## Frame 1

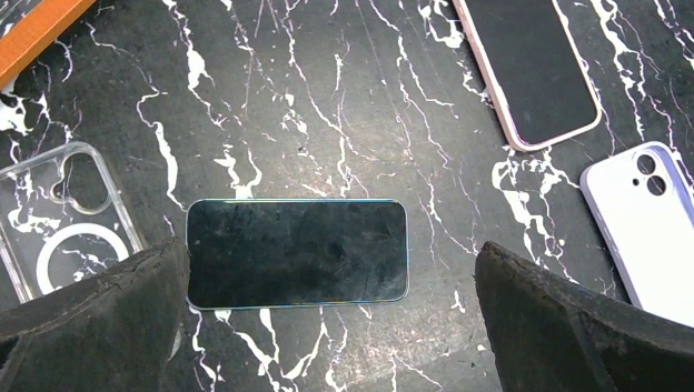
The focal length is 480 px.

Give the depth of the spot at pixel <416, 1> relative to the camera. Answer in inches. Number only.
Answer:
14.2
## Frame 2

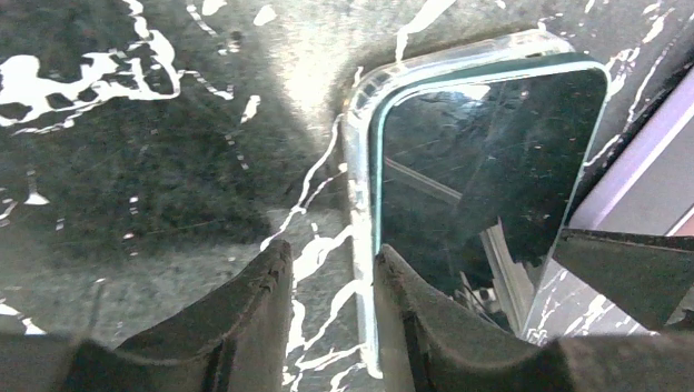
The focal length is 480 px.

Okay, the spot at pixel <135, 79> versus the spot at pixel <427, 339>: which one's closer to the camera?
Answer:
spot at pixel <427, 339>
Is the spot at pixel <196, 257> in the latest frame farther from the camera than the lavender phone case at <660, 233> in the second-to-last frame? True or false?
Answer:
false
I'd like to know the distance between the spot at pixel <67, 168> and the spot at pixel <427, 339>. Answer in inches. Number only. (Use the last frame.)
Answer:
3.7
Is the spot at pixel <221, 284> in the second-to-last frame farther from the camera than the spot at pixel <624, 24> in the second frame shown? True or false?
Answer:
true
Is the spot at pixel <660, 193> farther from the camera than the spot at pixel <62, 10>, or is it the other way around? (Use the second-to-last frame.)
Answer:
spot at pixel <660, 193>
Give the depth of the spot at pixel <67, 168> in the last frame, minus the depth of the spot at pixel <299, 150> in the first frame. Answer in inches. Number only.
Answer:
-8.6
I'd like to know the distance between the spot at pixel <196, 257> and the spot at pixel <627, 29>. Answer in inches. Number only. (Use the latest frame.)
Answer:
6.4
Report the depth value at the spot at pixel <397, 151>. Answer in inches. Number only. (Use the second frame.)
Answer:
5.3
